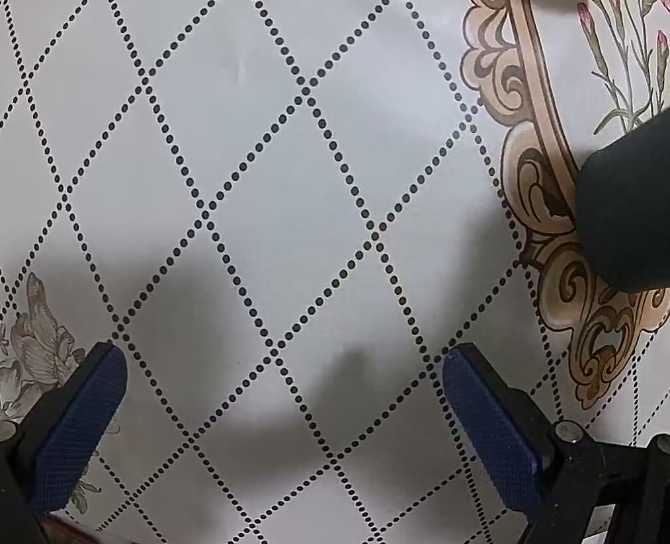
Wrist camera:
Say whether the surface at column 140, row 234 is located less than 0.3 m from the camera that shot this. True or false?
true
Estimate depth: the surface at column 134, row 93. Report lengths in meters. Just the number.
0.167
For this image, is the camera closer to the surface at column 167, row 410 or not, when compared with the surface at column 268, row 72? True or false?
false
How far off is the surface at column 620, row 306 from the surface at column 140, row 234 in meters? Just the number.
0.274
